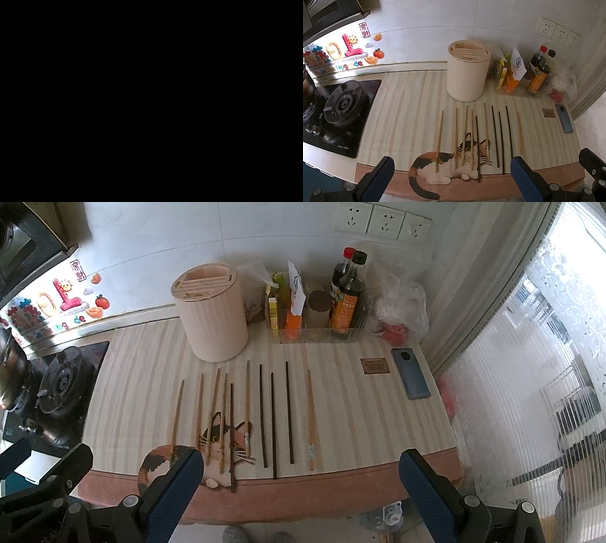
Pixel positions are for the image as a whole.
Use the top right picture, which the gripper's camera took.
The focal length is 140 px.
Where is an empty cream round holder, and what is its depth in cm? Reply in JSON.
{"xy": [468, 74], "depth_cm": 42.7}
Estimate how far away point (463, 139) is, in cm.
47.6
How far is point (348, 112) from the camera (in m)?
0.490
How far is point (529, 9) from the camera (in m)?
0.348
